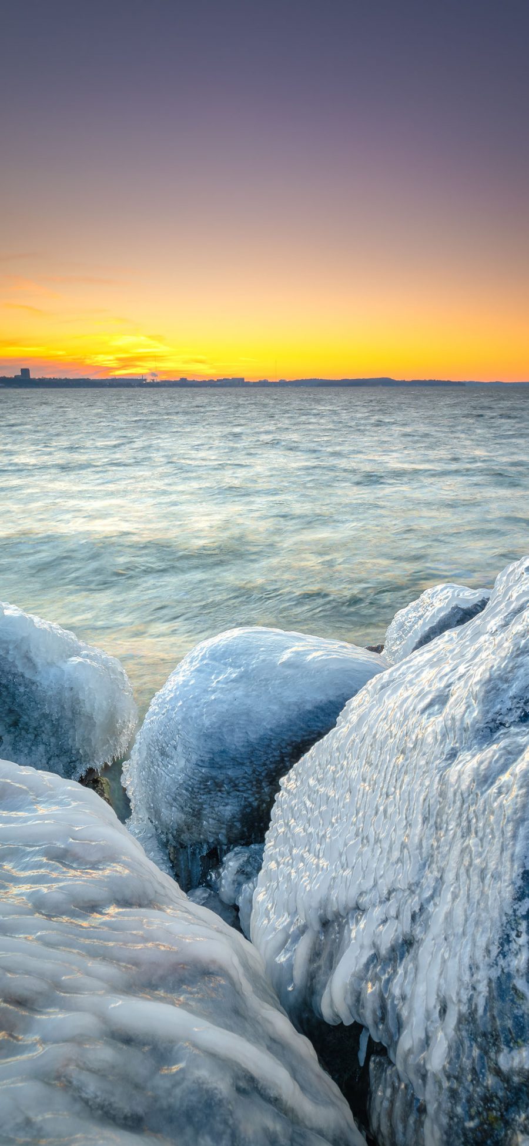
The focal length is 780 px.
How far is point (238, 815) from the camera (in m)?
2.28
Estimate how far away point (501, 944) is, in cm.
114.2
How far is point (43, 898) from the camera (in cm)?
135.6
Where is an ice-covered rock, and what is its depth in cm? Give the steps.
Position in the image: (234, 738)
Endpoints: (144, 844), (318, 637)
Span in the image = √((318 − 144)² + (844 − 637)²) = 270 px
Actual span ≈ 80.0 cm
Depth = focal length × actual span ÷ span in the image = 780 × 80.0 ÷ 270 = 231.1 cm
